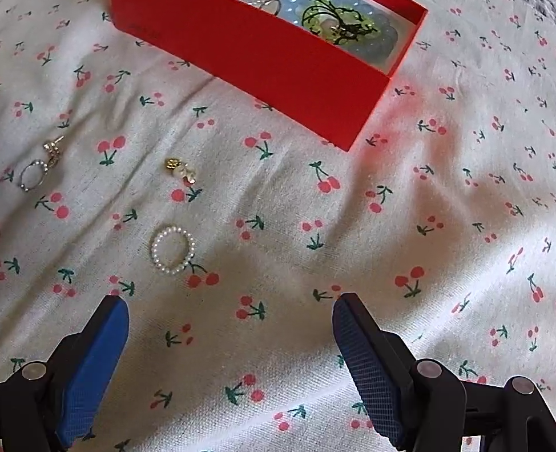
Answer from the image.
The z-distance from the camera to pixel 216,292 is 14.3 cm.
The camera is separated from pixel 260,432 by 11.9 cm.
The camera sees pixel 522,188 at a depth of 18.6 cm.
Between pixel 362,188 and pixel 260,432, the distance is 12.0 cm.
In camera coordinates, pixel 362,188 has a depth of 17.0 cm.
